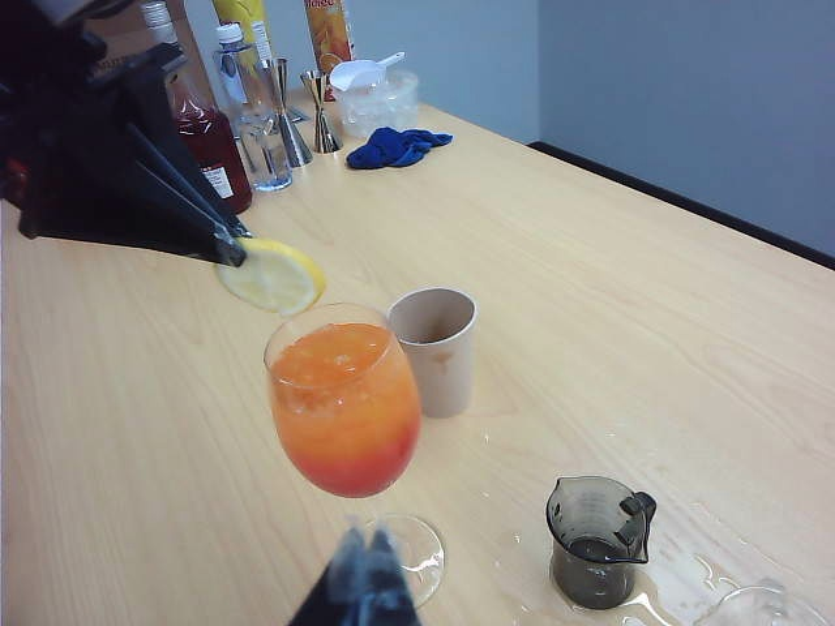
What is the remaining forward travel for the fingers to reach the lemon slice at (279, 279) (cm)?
18.2 centimetres or so.
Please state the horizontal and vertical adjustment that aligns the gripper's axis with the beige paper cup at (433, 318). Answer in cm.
It's 0.9 centimetres right and 19.6 centimetres down in the gripper's frame.
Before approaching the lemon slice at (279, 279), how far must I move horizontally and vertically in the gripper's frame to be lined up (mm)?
To center the lemon slice at (279, 279) on the tool axis, the gripper moves 63 millimetres left and 51 millimetres down.
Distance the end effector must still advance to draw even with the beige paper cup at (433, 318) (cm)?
37.7 centimetres or so.
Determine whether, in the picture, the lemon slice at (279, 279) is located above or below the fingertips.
In the picture, the lemon slice at (279, 279) is above the fingertips.
